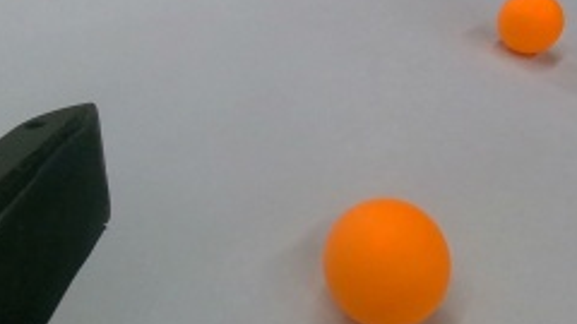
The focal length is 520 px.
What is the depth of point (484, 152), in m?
0.251
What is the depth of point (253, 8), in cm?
35.9
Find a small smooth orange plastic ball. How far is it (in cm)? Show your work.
Location: (385, 248)
Opposite edges: (325, 265), (450, 265)
Apparent span = 450 − 325 = 125 px
Real span ≈ 3.8 cm
Distance from the camera = focal length × real span ÷ apparent span = 520 × 3.8 ÷ 125 = 15.8 cm
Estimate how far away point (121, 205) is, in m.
0.202
